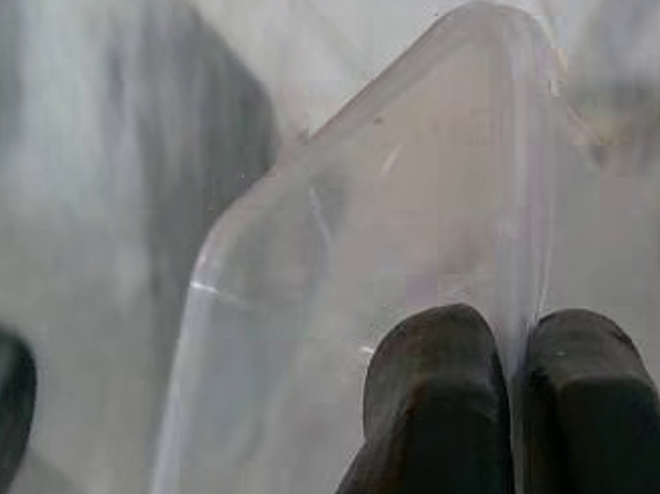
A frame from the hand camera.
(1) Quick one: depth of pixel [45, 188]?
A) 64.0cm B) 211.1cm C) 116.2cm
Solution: A) 64.0cm
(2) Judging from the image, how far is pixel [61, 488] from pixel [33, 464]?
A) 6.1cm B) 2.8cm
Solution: B) 2.8cm
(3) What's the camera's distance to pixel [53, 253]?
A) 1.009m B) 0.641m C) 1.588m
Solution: B) 0.641m
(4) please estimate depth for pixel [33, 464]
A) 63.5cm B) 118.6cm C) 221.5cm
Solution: A) 63.5cm
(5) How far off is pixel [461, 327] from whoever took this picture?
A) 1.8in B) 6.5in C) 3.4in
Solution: C) 3.4in
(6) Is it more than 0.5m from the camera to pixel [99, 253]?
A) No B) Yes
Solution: B) Yes
